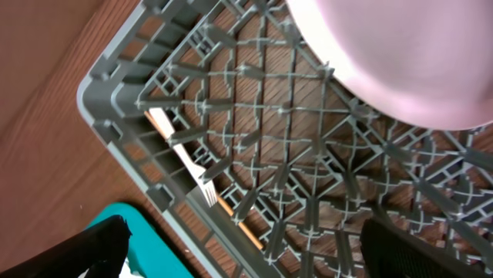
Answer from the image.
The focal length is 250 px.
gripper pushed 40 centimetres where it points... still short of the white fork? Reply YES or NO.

NO

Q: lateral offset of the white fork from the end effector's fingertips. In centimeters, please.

12 left

